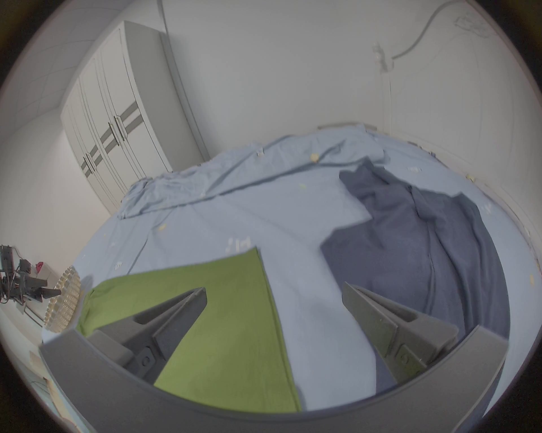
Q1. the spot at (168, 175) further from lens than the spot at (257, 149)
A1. Yes

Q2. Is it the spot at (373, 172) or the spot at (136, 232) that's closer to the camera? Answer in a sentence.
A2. It's the spot at (373, 172).

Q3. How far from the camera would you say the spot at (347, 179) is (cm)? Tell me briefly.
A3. Somewhere near 32.3 cm.

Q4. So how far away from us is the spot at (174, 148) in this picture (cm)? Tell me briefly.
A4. Approximately 101.6 cm.

